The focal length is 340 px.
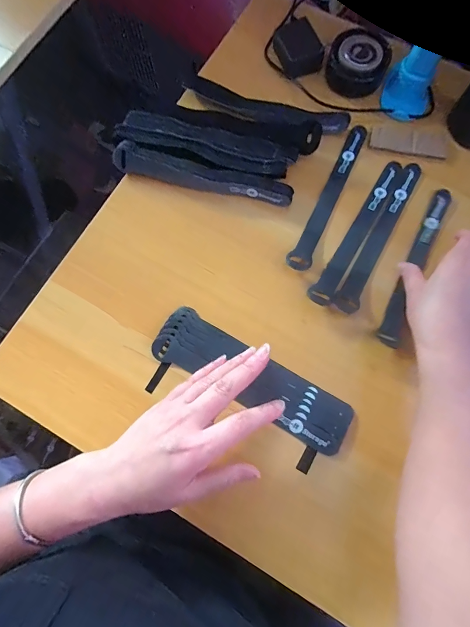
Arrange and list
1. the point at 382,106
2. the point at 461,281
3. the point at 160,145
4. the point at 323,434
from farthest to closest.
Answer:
the point at 382,106
the point at 160,145
the point at 323,434
the point at 461,281

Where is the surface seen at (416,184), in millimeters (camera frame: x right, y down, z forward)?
(210, -149, 400)

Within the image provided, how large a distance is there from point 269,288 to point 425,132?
281 millimetres

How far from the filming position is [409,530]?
251mm

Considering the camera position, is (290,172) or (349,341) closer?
(349,341)

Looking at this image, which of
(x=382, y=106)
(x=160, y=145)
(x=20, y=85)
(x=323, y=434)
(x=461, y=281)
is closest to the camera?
(x=461, y=281)

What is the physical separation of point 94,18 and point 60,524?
2.447ft

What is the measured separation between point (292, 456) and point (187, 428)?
0.402 ft

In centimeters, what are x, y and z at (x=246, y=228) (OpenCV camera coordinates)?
(1.3, -9.5, 38.6)

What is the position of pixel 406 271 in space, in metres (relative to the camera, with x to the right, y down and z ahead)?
(0.176, -0.044, 0.354)

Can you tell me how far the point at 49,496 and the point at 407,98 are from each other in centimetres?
55.1

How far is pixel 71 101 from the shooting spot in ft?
2.184

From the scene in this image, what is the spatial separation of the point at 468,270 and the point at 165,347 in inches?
11.06

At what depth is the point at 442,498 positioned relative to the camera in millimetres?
238

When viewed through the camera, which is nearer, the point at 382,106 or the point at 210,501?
the point at 210,501

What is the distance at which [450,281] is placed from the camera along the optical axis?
287 millimetres

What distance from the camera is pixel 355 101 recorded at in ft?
1.448

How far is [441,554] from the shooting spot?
0.228 metres

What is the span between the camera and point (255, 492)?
0.309 m

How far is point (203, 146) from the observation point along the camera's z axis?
0.382 m

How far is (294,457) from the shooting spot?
320mm

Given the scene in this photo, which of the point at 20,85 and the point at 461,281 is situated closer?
the point at 461,281

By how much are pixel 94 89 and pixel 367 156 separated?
57.1 cm
